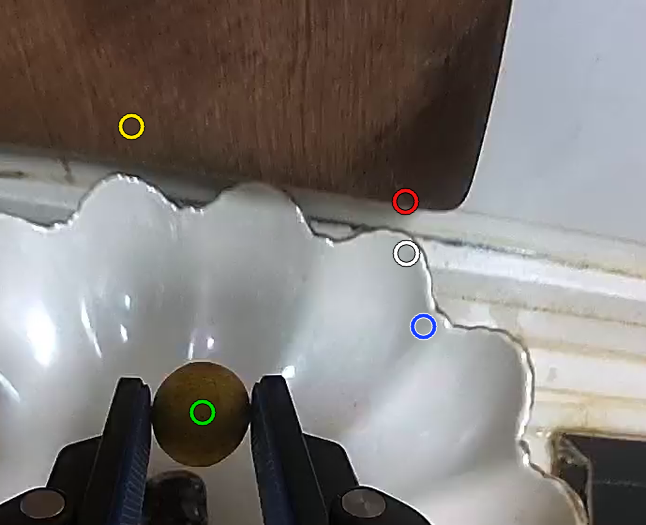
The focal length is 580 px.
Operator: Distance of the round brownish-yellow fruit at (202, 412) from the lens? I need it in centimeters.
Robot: 11.6 cm
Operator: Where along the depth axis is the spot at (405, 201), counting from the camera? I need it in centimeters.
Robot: 19.8 cm
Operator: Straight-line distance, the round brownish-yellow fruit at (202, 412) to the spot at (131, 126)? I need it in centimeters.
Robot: 12.3 cm
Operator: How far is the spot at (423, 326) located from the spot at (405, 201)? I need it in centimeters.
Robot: 5.1 cm
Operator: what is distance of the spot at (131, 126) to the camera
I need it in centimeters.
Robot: 19.7 cm
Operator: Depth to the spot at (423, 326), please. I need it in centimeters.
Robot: 22.0 cm
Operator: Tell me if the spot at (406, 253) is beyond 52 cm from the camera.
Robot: nope
